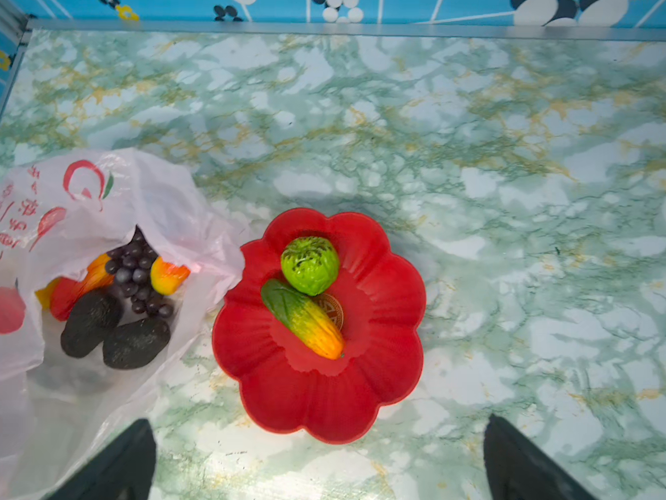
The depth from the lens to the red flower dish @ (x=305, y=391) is 0.406 meters.
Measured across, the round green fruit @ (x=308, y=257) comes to 0.066 meters.
